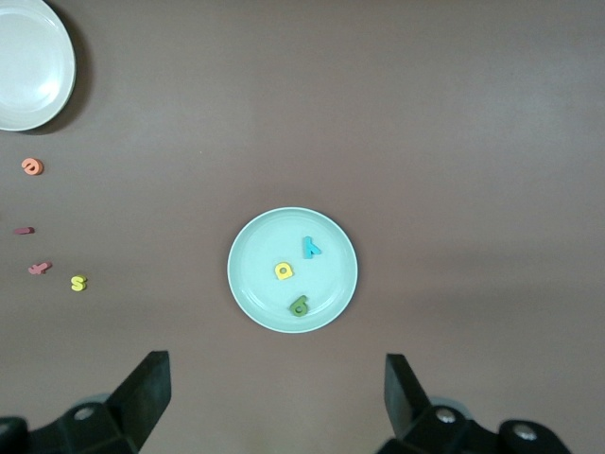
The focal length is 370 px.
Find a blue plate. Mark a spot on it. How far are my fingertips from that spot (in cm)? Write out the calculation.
Where the fingertips would meet: at (280, 361), depth ≈ 16.4 cm
Blue plate: at (301, 238), depth ≈ 56.8 cm
Forward = object depth - fingertip depth = 56.8 - 16.4 = 40.4 cm
Right of the fingertips ≈ 0.5 cm
Down from the fingertips ≈ -4.4 cm
Total distance = √(forward² + right² + down²) = √(40.4² + 0.5² + (-4.4)²) = 40.6 cm
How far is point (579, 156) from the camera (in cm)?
54.0
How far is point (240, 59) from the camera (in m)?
0.54
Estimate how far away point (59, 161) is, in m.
0.57
